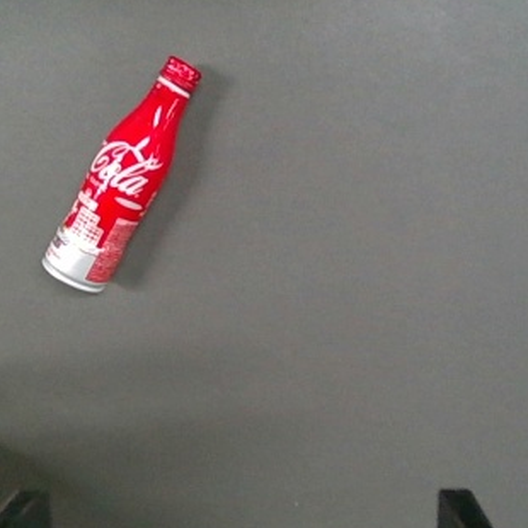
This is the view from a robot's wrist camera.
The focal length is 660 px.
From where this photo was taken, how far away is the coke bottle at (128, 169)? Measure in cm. around 47.4 centimeters
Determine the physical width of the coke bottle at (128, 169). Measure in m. around 0.050 meters
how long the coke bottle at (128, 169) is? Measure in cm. around 18.7 centimeters
